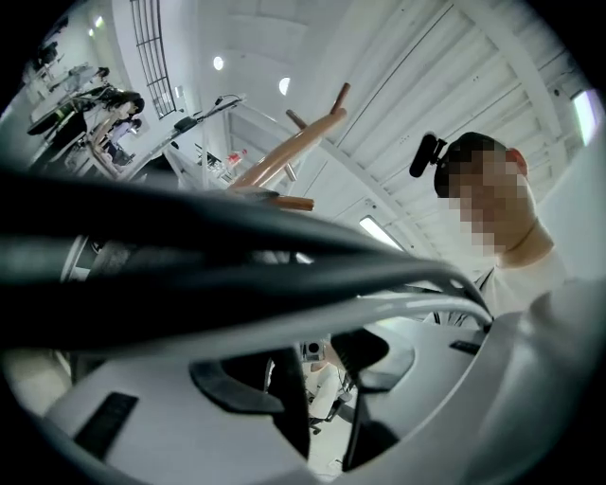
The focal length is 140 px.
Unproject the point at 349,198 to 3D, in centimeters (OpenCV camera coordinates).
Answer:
(75.8, -69.4, 219.8)

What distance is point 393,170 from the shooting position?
1422mm

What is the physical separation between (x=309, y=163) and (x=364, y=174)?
0.870 metres

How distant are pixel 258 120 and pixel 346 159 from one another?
50.00 inches

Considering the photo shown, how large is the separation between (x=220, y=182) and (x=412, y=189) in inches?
77.78

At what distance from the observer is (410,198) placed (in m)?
1.568

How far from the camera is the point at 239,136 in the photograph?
2.698ft

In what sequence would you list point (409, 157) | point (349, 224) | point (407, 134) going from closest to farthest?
point (407, 134) < point (409, 157) < point (349, 224)

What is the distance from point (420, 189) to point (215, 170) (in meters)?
2.025

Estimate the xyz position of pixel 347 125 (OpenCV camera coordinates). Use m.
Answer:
(0.502, -1.294, 1.300)

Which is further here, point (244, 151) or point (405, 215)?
point (405, 215)

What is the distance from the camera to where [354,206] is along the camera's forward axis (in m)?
2.296

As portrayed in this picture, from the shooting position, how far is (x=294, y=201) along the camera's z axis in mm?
179

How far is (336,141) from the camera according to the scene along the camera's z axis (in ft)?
5.055

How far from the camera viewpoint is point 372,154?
143.2 cm

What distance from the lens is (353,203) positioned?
7.356 ft

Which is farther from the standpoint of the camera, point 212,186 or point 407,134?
point 407,134
